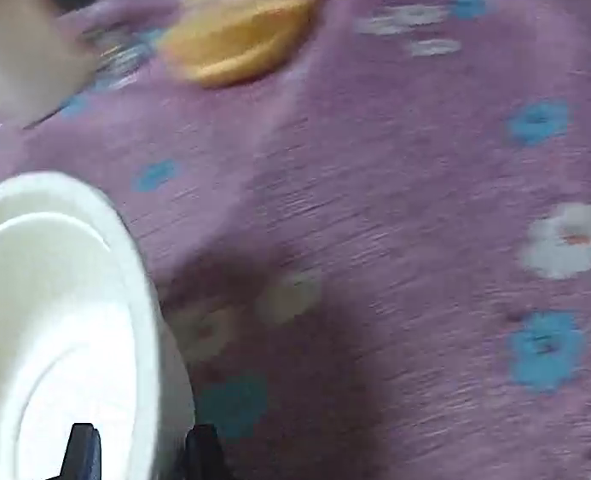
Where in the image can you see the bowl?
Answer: x=8, y=396
